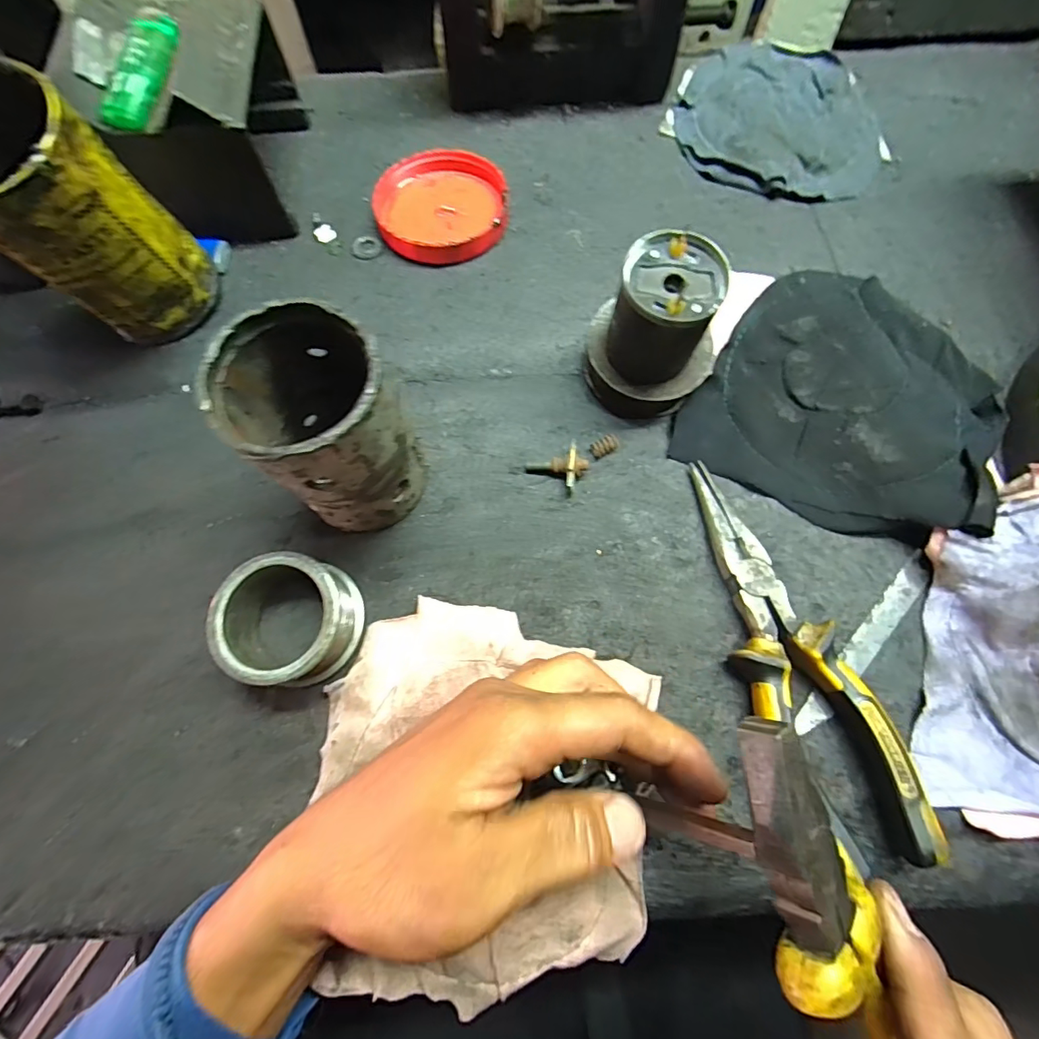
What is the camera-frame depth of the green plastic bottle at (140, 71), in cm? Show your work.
Opposite edges: (162, 11), (120, 132)
Physical size across the line of sight ≈ 7.1 cm
Apparent size = √((162 − 120)² + (132 − 11)²) = 128 px
Focal length ≈ 500 px
Distance from the camera = focal length × physical size / apparent size = 500 × 7.1 / 128 = 27.7 cm
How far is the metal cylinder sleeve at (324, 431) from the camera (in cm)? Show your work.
Opposite edges: (218, 332), (422, 496)
Physical size across the line of sight ≈ 12.3 cm
Apparent size = √((422 − 218)² + (496 − 332)²) = 262 px
Distance from the camera = focal length × physical size / apparent size = 500 × 12.3 / 262 = 23.5 cm
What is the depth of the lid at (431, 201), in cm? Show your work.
Opposite edges: (371, 206), (508, 206)
Physical size across the line of sight ≈ 9.4 cm
Apparent size = 508 − 371 = 137 px
Distance from the camera = focal length × physical size / apparent size = 500 × 9.4 / 137 = 34.3 cm
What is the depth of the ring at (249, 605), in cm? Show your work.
Opposite edges: (206, 619), (364, 619)
Physical size across the line of sight ≈ 7.9 cm
Apparent size = 364 − 206 = 158 px
Distance from the camera = focal length × physical size / apparent size = 500 × 7.9 / 158 = 25.0 cm
